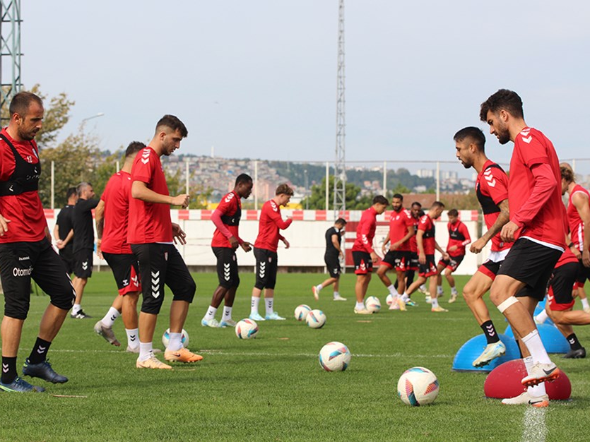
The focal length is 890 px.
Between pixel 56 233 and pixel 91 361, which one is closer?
pixel 91 361

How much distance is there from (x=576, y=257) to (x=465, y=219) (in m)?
26.6

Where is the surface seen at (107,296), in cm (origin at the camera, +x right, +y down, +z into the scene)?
(-478, 193, 2245)

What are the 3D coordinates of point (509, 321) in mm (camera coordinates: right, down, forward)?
(1646, 772, 6807)

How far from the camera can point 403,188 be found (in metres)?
46.1

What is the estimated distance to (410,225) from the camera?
2027 centimetres

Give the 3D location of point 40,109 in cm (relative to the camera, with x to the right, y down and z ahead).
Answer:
(-213, -93, 739)

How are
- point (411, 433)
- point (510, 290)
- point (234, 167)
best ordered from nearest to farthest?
point (411, 433)
point (510, 290)
point (234, 167)

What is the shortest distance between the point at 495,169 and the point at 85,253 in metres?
9.41

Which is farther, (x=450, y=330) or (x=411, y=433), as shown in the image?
(x=450, y=330)

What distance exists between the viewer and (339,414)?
6.25 meters

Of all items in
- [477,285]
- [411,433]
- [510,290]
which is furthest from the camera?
[477,285]

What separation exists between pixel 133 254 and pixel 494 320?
8.70 m

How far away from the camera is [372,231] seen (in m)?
19.6

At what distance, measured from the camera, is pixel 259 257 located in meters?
16.0

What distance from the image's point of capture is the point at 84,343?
37.4 ft

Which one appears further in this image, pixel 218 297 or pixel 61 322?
pixel 218 297

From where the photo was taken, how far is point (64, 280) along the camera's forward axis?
763cm

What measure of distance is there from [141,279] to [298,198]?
1820 inches

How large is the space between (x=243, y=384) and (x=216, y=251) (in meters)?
6.46

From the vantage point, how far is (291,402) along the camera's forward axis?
6848mm

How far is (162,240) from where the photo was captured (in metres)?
8.98

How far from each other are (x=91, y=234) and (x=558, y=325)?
8970mm
